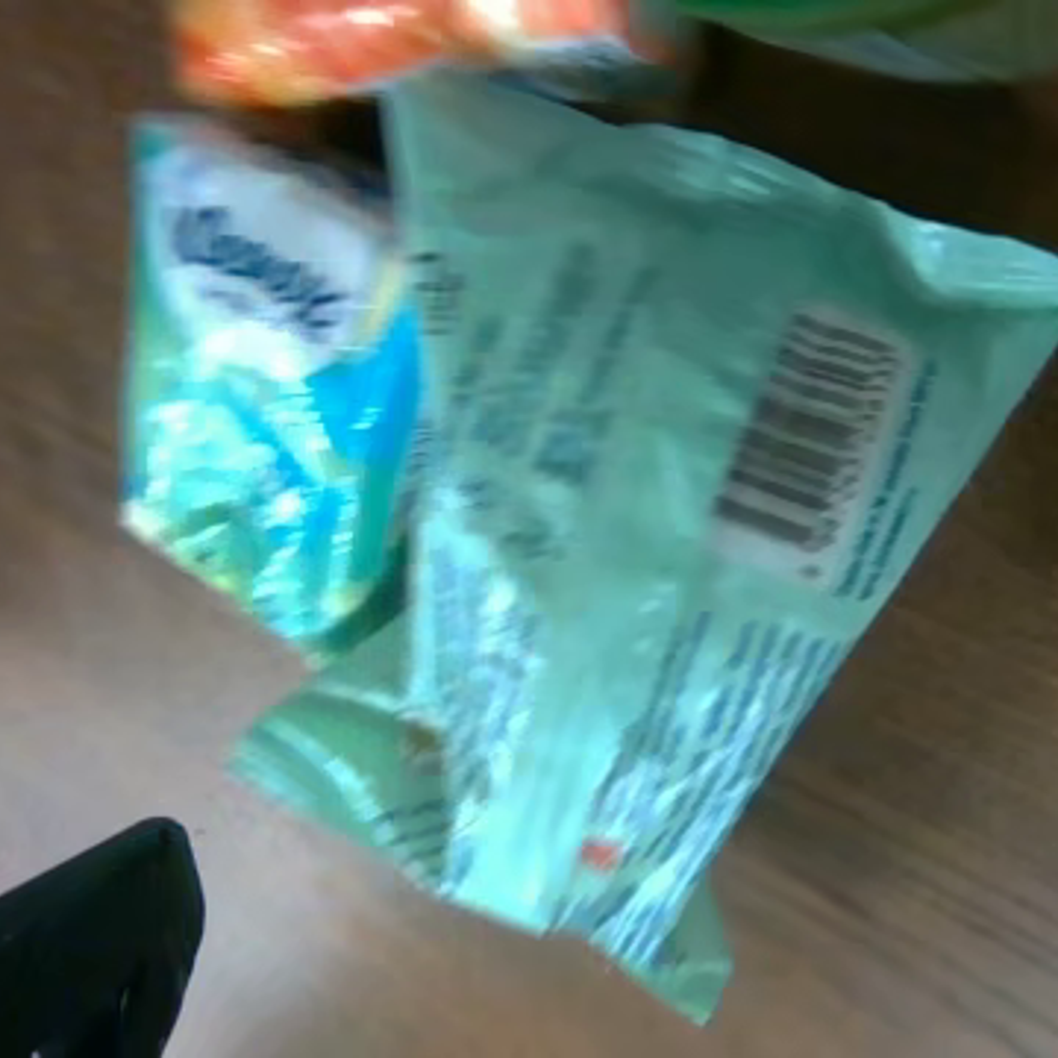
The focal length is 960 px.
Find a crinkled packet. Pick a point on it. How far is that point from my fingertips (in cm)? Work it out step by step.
Where the fingertips would meet: at (665, 876), depth ≈ 9.5 cm
Crinkled packet: at (739, 354), depth ≈ 9.7 cm
Forward = object depth - fingertip depth = 9.7 - 9.5 = 0.2 cm
Right of the fingertips ≈ 0.7 cm
Down from the fingertips ≈ -5.2 cm
Distance = √(forward² + right² + down²) = √(0.2² + 0.7² + (-5.2)²) = 5.3 cm
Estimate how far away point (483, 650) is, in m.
0.112
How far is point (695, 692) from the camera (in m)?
0.103
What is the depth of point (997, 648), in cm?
13.0
